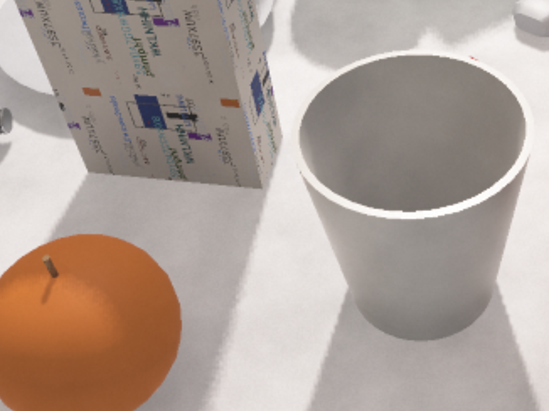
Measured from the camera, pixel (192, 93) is 16.2 inches away.
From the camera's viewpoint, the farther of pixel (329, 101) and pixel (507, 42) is pixel (507, 42).
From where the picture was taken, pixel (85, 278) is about 13.5 inches away.
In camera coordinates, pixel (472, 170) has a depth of 14.9 inches.
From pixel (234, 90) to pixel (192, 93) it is 0.8 inches.
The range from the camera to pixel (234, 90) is 15.9 inches.
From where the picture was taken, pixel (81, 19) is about 15.6 inches away.
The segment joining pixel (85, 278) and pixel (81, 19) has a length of 4.7 inches.
